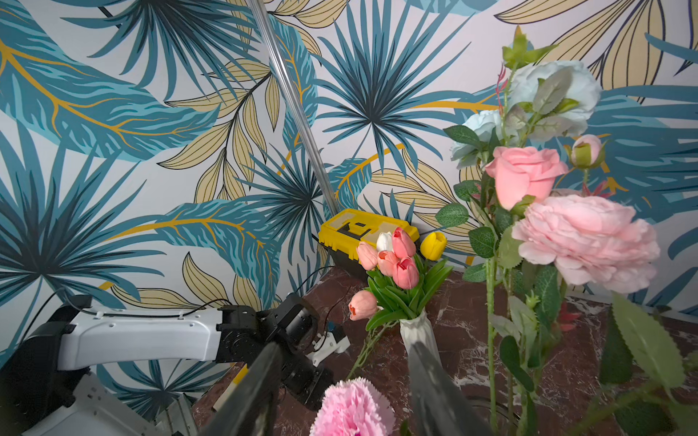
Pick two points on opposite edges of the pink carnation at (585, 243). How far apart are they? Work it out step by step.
Physical size ≈ 6.6 cm
Edges: (578, 284), (594, 196)
Apparent size = sqrt((594 - 578)^2 + (284 - 196)^2) = 89 px
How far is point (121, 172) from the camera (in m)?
0.596
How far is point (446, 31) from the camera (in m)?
0.524
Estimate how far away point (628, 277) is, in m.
0.163
